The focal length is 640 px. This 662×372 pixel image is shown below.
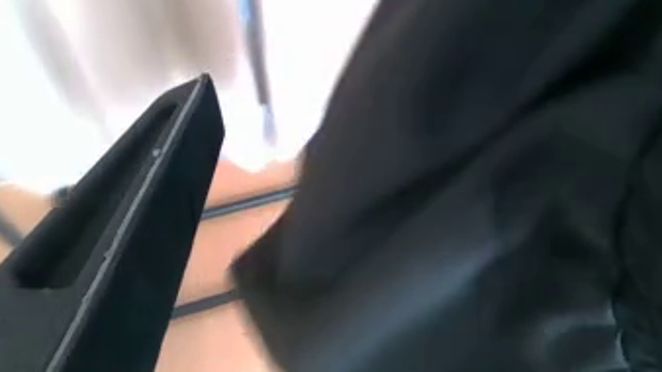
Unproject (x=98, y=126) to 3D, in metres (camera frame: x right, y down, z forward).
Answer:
(-0.372, -0.101, 1.092)

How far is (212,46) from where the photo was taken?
969 mm

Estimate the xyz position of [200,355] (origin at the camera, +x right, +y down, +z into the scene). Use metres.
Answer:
(-0.213, 0.280, 1.146)

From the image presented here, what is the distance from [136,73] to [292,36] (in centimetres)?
24.1

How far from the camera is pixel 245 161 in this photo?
1.262 metres

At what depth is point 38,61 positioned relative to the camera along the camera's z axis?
0.972 m

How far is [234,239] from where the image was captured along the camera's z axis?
1.227 m

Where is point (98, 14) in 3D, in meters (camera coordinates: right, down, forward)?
(-0.302, -0.228, 0.868)

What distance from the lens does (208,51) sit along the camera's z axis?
987 mm

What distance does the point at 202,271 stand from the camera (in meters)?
1.203

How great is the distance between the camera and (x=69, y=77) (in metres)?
1.013

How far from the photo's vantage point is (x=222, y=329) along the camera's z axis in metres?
1.162

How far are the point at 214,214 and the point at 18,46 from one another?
0.453 meters

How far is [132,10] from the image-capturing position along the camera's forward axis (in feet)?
2.990
